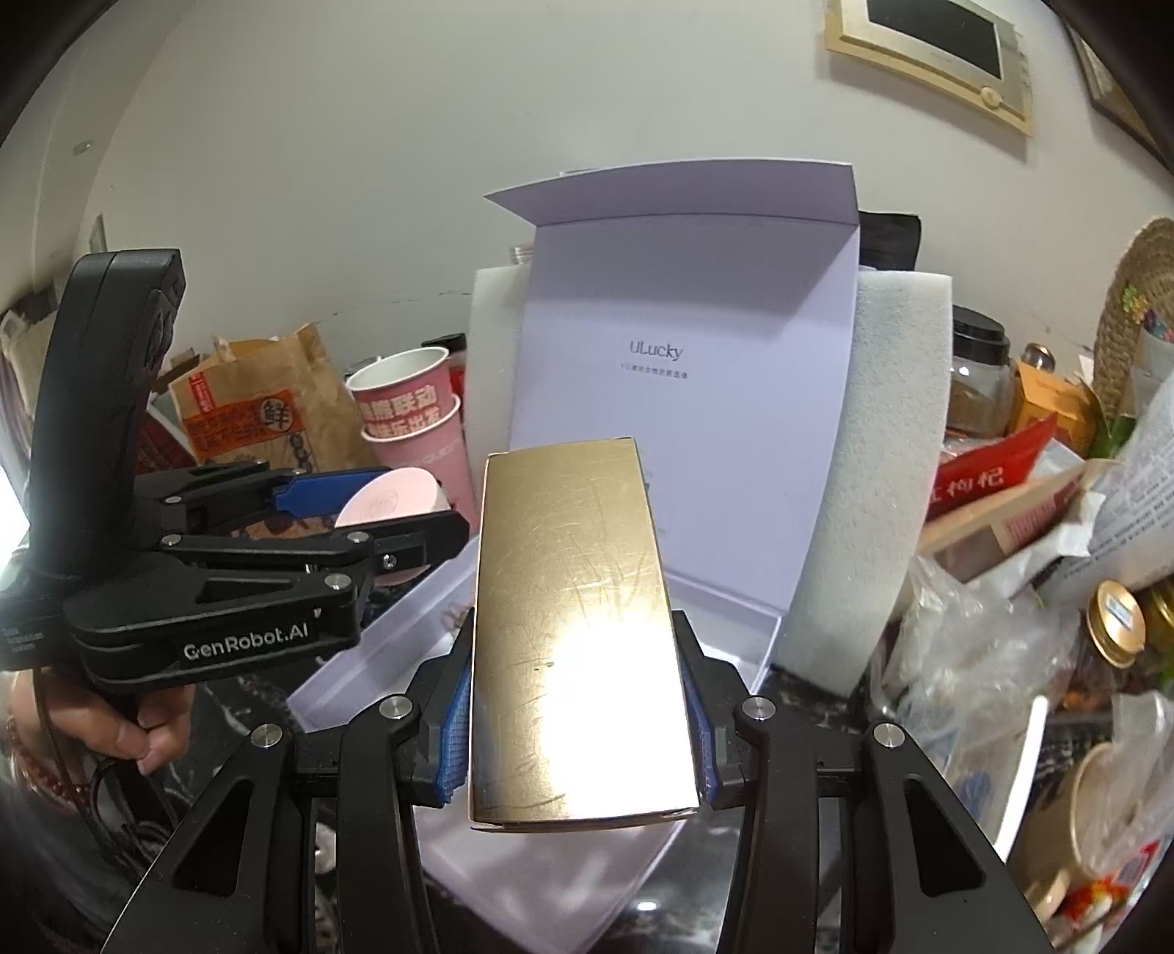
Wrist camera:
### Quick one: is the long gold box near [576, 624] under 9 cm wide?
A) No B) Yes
B

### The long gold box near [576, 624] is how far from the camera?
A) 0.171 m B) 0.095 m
B

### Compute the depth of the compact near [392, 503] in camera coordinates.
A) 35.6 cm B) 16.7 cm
B

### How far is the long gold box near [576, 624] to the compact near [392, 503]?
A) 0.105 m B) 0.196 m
A

